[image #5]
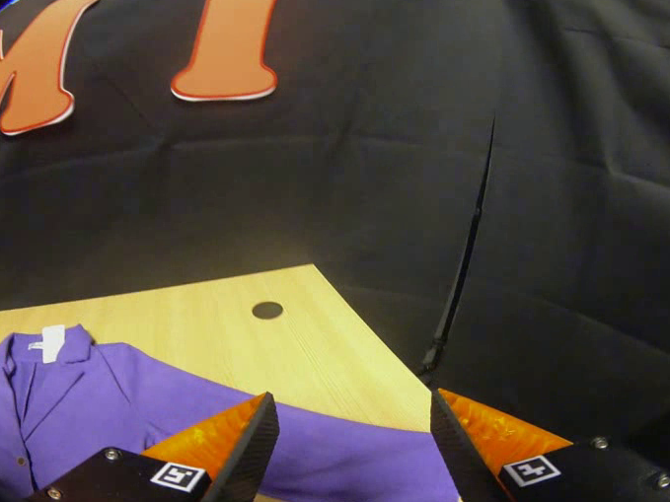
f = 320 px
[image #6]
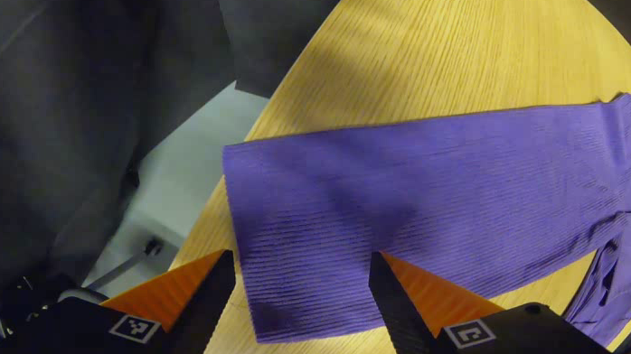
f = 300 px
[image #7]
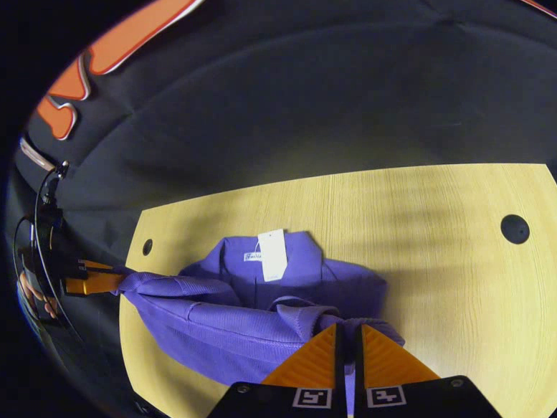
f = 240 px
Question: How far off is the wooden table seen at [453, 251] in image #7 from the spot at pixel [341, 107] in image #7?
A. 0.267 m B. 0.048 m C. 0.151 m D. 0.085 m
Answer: A.

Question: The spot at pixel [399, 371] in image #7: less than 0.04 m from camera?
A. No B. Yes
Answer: A.

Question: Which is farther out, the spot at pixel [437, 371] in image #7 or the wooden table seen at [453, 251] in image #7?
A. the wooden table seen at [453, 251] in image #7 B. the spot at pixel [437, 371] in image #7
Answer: A.

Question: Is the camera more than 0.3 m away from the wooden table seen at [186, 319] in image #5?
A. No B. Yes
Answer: B.

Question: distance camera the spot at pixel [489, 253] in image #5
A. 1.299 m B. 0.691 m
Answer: B.

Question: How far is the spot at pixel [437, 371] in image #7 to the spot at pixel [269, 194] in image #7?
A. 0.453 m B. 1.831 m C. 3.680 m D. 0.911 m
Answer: A.

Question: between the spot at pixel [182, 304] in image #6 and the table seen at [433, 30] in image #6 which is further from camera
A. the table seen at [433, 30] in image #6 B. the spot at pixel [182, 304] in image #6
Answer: A.

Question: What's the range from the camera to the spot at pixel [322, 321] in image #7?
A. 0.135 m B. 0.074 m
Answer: A.

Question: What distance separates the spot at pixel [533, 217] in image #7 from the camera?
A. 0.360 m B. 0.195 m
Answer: B.

